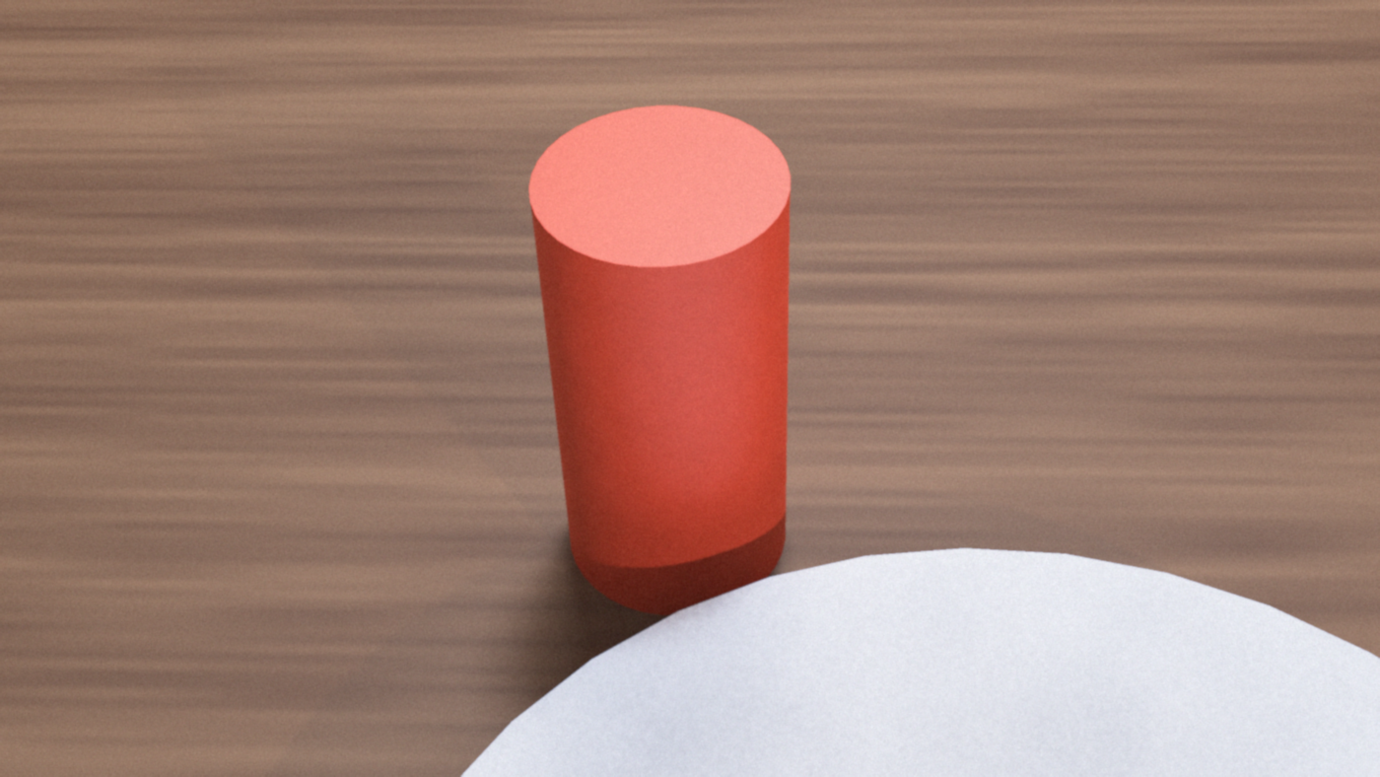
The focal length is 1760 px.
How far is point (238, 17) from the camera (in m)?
0.367
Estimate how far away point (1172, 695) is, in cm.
22.3
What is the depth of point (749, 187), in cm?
21.6
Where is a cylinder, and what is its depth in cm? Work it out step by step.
Pixel: (667, 349)
Opposite edges: (549, 360), (787, 360)
Apparent size = 787 - 549 = 238 px
True size ≈ 3.1 cm
Depth = focal length · true size / apparent size = 1760 · 3.1 / 238 = 22.9 cm
